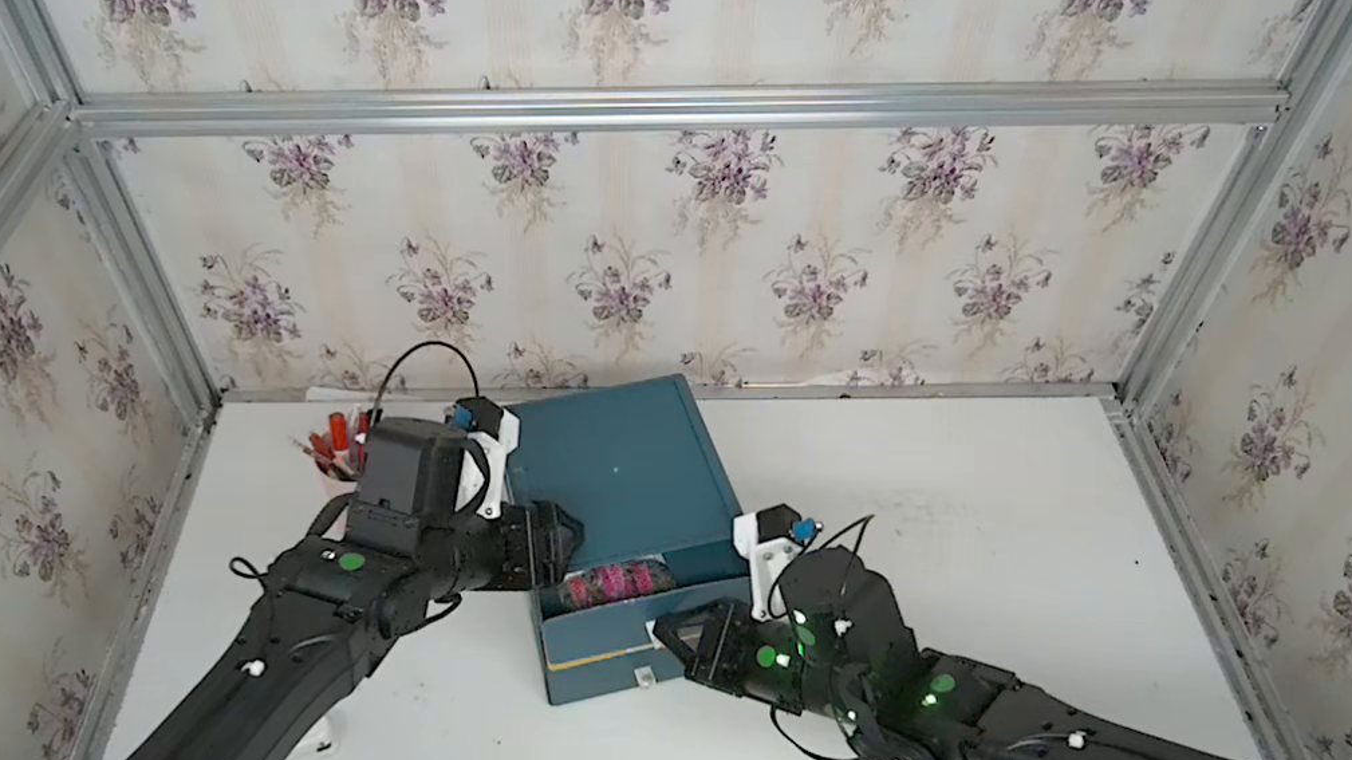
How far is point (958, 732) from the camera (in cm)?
58.1
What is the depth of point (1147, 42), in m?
0.95
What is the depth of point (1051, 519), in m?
1.10
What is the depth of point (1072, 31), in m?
0.94
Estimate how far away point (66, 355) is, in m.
0.99
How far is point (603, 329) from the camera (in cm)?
120.3
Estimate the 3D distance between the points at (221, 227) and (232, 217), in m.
0.02
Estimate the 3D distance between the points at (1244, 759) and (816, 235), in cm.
68.5
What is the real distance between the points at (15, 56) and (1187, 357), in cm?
128.1
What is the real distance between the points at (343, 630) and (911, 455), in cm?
85.5
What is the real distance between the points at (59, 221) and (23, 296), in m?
0.10
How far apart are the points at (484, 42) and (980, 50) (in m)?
0.48
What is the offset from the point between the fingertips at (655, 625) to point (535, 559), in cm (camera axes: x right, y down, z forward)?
-9.0, -5.9, -7.6
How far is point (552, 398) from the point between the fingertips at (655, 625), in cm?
24.1
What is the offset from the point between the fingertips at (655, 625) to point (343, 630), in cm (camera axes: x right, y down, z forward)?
-17.9, -3.3, -24.9
